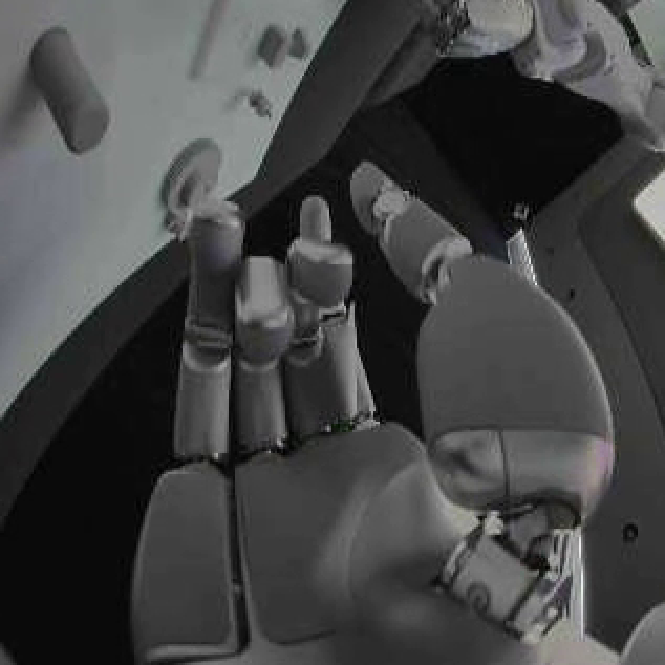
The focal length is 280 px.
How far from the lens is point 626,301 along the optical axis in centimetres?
136.8

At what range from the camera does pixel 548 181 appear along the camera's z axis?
233.2 centimetres

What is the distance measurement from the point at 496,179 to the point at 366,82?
2.841m

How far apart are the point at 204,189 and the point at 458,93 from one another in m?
3.087

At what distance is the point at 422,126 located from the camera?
2550 millimetres

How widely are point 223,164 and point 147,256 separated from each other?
0.105m

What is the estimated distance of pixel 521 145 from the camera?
227.5 cm

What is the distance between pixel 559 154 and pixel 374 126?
2202 mm

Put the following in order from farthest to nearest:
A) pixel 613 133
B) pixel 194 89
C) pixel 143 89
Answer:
pixel 613 133 > pixel 194 89 > pixel 143 89

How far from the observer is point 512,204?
261.9 cm

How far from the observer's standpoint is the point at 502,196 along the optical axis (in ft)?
8.504

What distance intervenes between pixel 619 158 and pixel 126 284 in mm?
3750

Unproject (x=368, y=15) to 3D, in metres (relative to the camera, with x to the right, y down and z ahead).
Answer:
(0.033, -0.316, 0.259)

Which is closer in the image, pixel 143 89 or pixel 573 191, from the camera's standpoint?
pixel 143 89

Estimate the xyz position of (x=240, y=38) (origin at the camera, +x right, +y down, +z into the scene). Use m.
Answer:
(-0.067, -0.145, 0.136)

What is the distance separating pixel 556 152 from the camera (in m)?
2.143

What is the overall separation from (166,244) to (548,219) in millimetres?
3351

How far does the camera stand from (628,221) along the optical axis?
4.816ft

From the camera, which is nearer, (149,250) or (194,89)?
(194,89)

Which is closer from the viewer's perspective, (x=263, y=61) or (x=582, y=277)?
(x=263, y=61)

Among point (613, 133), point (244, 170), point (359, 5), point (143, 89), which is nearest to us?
point (143, 89)

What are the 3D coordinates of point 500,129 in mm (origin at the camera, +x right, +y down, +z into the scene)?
(1753, -1686, 2278)

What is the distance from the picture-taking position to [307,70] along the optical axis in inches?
10.12
